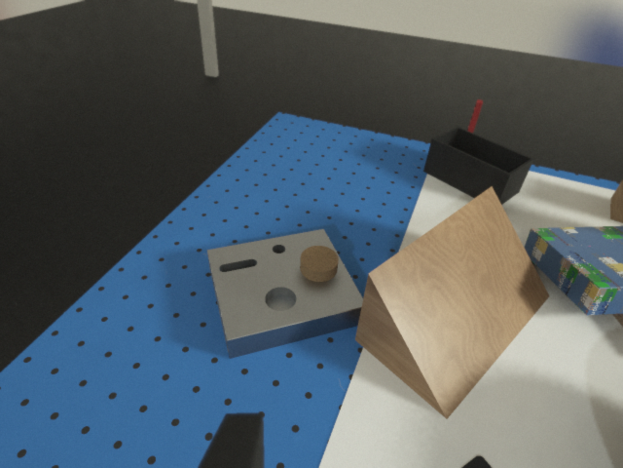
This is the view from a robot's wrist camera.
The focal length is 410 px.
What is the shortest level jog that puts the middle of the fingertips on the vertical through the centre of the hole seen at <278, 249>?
23.1 centimeters
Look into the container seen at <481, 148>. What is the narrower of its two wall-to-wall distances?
4.8 centimeters
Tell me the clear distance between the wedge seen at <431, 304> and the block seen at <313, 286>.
0.5 centimeters
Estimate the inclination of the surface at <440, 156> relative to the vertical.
0°
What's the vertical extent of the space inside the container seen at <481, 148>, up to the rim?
4.1 centimeters
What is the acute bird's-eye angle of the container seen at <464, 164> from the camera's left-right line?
48°
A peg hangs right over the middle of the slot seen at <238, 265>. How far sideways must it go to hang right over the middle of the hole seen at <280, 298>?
4.9 centimeters
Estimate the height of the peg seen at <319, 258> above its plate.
1.1 centimeters
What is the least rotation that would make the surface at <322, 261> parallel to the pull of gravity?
90°
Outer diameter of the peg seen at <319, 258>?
3.0 centimeters
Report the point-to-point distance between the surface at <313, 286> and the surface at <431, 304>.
8.8 centimeters
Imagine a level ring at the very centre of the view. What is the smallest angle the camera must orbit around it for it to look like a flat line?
40°
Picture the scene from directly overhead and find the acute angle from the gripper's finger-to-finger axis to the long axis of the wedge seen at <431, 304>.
43°
